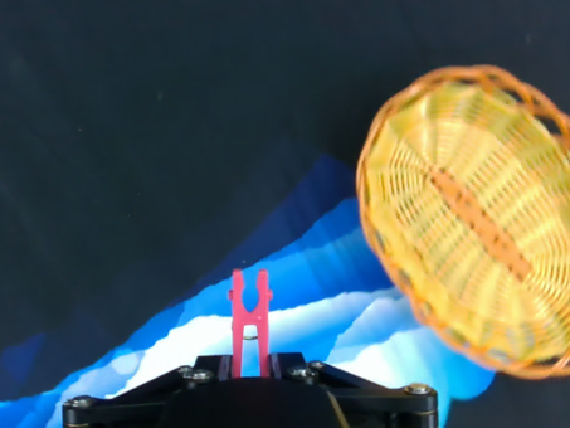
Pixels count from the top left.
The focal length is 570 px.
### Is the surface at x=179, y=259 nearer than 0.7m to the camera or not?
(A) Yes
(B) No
(A) Yes

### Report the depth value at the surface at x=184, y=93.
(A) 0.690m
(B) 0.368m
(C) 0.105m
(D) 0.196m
(B) 0.368m

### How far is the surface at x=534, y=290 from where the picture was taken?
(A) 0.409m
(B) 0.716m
(A) 0.409m

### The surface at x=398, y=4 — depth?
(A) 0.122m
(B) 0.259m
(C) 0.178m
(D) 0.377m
(D) 0.377m

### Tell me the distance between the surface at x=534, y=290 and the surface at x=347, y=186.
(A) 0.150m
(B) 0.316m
(A) 0.150m

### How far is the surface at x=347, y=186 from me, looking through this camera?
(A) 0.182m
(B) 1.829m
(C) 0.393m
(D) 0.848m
(C) 0.393m

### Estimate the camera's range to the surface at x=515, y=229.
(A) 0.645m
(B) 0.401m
(B) 0.401m

